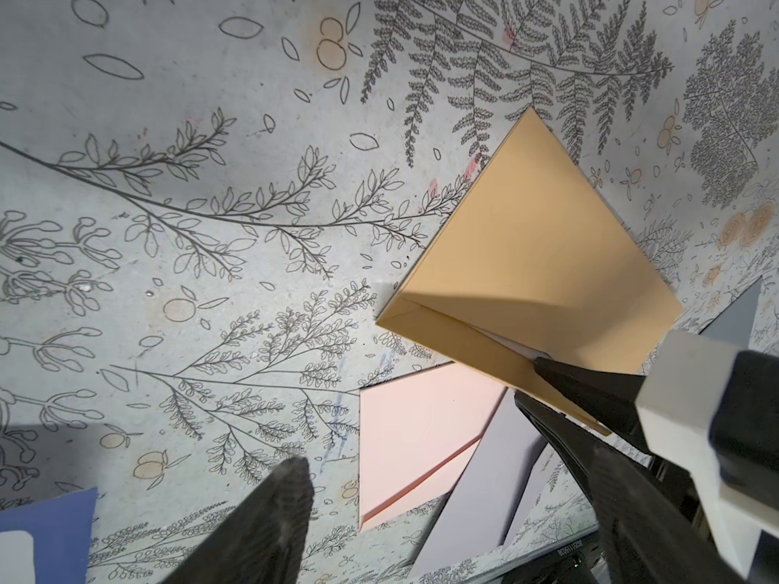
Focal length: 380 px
### Say how far the tool tip is from the envelope near <425, 415>. (in millimetres)
122

